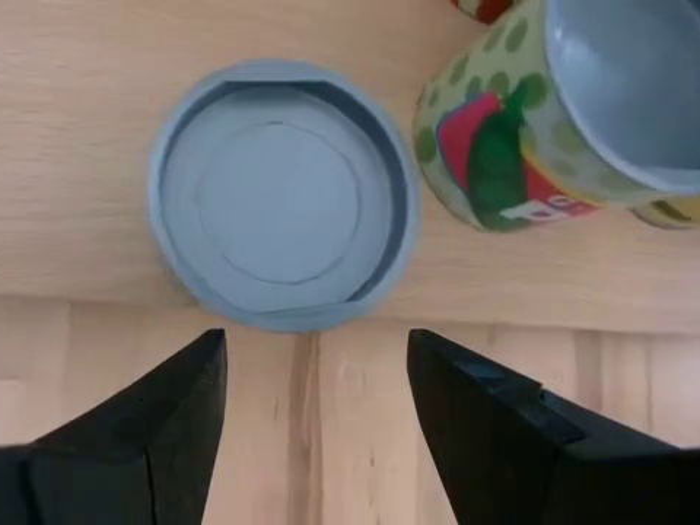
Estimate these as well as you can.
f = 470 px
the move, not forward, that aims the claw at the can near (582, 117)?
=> Right: 5.3 cm, up: 5.0 cm.
